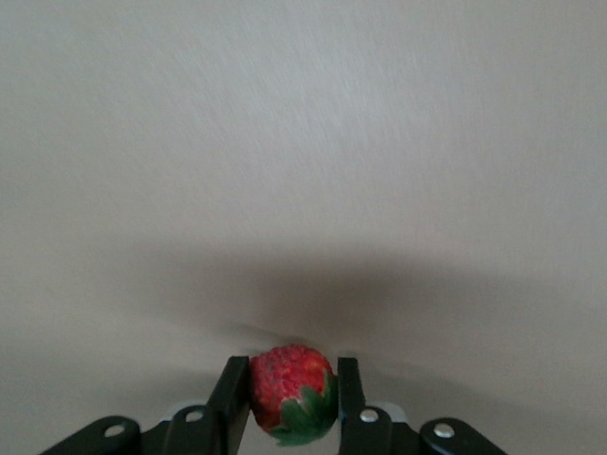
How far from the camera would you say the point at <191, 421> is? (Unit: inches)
5

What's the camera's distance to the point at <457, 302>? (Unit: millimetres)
166

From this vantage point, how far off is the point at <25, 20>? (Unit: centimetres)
17

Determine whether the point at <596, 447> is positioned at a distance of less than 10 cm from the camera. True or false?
False.

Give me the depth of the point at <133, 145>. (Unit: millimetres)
169

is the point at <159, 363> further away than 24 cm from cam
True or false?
False.

